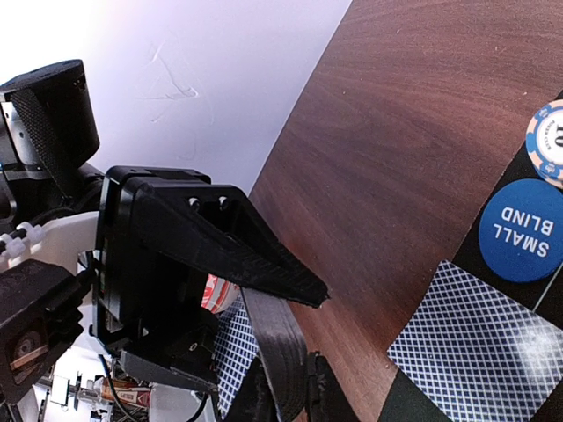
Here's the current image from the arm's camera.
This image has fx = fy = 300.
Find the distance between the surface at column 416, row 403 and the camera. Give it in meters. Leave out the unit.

0.122

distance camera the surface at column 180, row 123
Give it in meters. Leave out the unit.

0.432

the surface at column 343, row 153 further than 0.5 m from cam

No.

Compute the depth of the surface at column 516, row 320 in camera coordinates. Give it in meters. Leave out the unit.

0.094

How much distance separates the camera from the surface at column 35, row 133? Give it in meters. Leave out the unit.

0.115

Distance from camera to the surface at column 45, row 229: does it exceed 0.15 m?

No.

